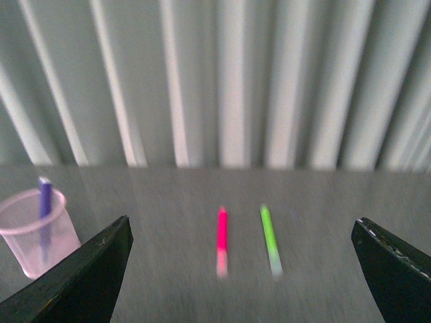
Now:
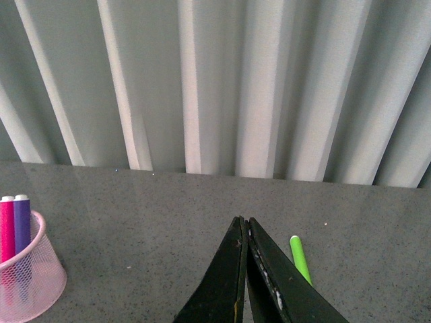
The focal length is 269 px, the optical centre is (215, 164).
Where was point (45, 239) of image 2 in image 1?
[65, 214]
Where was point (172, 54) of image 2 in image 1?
[158, 64]
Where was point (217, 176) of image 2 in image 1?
[202, 167]
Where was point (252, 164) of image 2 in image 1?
[232, 154]
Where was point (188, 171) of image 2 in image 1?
[177, 163]
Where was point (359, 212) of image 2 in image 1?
[321, 190]
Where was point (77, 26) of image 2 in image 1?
[79, 45]
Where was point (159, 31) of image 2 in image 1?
[147, 47]
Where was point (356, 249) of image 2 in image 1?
[314, 217]
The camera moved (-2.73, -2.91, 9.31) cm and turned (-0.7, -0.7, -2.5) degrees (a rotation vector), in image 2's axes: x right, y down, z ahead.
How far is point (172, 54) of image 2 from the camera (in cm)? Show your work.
Same point in image 1: (158, 64)
Lens distortion: small
Without the rotation = (158, 64) rotated by (0.7, 0.7, 2.5) degrees = (166, 58)
Disparity in x = 166 - 172 = -6 px, too small to triangulate
Depth by eye: about 47.2 cm
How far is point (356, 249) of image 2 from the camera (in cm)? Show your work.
Same point in image 1: (314, 217)
Lens distortion: small
Without the rotation = (314, 217) rotated by (0.7, 0.7, 2.5) degrees = (315, 218)
Disparity in x = 315 - 356 = -41 px
Pixels from centre = 315 - 215 = 100 px
Depth = (focal length * move right - pixels from centre * move ahead) / disparity = (269 * (-2.73) - 100 * 9.31) / (-41) = (-734.37 - 931) / (-41) = -1665.37 / (-41) = 40.6 cm
